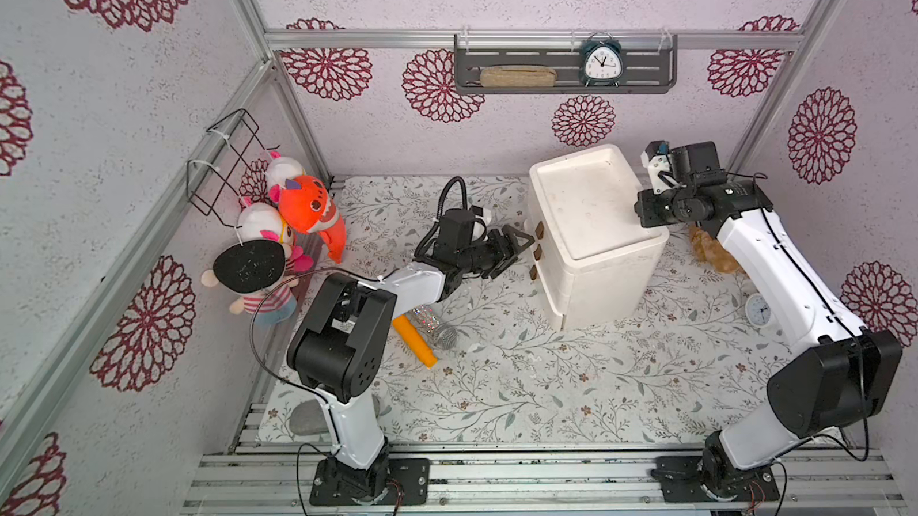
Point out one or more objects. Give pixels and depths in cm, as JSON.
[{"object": "glitter silver microphone", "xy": [439, 337], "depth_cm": 88.6}, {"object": "orange microphone", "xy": [406, 329], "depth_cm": 92.0}, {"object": "white three-drawer cabinet", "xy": [599, 260], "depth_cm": 76.0}, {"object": "black haired plush doll", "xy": [254, 269], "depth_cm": 77.8}, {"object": "green alarm clock", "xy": [602, 61], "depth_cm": 91.5}, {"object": "aluminium base rail", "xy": [247, 480], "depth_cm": 77.1}]
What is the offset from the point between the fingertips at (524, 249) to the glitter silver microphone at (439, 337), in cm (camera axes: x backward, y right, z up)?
4.6, -17.8, -17.9
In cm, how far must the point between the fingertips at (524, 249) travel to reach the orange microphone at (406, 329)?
30.5
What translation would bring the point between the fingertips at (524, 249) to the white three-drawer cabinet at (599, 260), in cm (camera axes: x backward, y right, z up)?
17.2, 12.6, -0.7
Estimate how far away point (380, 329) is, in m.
0.514
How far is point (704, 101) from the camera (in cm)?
110.5
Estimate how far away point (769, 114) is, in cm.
108.7
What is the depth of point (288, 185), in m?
0.889
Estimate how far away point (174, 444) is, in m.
0.719
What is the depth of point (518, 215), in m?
1.150
